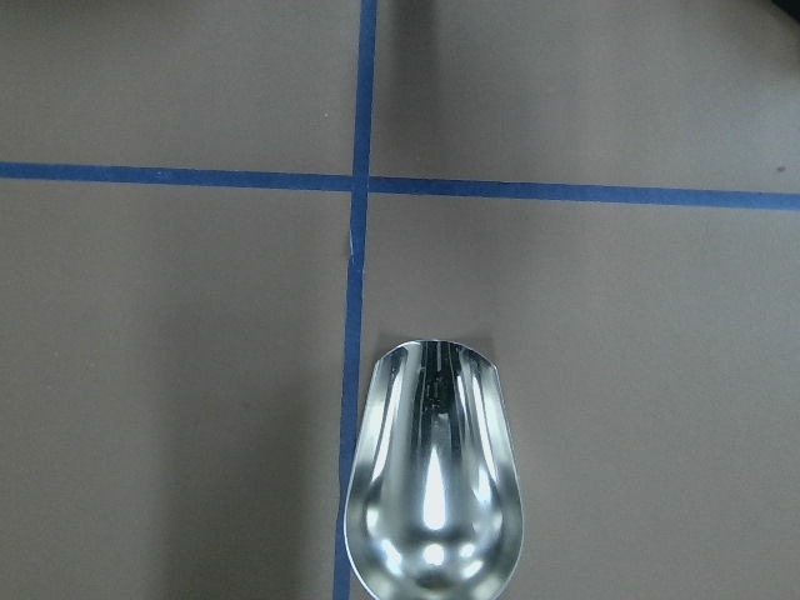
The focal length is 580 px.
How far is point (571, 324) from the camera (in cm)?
35.5
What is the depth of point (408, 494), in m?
0.329
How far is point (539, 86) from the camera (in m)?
0.358
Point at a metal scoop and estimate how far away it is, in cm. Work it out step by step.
Pixel: (431, 480)
Edge pixels: (351, 470), (516, 470)
Size in pixels = 516 - 351 = 165 px
Real size ≈ 9.6 cm
Depth = focal length * real size / size in pixels = 580 * 9.6 / 165 = 33.7 cm
